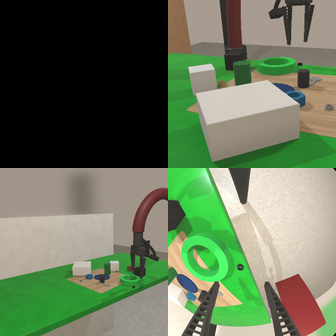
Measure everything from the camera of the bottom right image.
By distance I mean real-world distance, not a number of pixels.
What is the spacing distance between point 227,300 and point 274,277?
4.518ft

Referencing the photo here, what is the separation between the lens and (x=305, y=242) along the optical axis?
3.848 feet

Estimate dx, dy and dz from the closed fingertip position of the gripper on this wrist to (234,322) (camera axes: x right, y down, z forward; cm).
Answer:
(-10.0, 50.6, 30.5)

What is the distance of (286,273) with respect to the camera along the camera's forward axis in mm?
1429

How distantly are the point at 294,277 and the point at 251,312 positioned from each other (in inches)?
58.96

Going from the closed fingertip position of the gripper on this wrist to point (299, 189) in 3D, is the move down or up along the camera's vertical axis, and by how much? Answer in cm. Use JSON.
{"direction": "up", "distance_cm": 101.1}

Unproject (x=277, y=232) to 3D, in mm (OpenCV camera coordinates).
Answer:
(376, -276, 1067)

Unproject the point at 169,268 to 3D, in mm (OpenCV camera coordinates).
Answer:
(-268, 57, 144)

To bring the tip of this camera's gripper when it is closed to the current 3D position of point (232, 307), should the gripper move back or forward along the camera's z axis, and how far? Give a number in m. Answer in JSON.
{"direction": "forward", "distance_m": 0.157}

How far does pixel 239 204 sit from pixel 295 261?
4.513 feet

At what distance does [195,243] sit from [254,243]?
1.015 m

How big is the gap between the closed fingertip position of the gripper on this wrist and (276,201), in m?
1.126

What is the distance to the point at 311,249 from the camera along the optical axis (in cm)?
125.0

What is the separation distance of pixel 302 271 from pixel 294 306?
0.839 metres

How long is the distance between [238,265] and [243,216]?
922mm

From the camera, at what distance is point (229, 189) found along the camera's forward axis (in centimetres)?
74.8

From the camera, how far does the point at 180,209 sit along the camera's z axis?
8.8 cm

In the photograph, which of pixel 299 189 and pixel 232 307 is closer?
pixel 232 307

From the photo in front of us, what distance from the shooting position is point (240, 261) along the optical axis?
0.530 feet

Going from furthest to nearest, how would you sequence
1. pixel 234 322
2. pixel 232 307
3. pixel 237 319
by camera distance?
pixel 234 322, pixel 237 319, pixel 232 307

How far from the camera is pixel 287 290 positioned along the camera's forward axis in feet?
4.108

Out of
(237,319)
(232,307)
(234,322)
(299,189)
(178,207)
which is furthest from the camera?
(299,189)

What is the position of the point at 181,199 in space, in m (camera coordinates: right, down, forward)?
(-0.145, -0.115, 0.086)

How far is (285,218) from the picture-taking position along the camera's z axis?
97.9 cm

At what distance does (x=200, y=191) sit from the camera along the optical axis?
89 millimetres

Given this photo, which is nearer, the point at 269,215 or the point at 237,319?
the point at 237,319
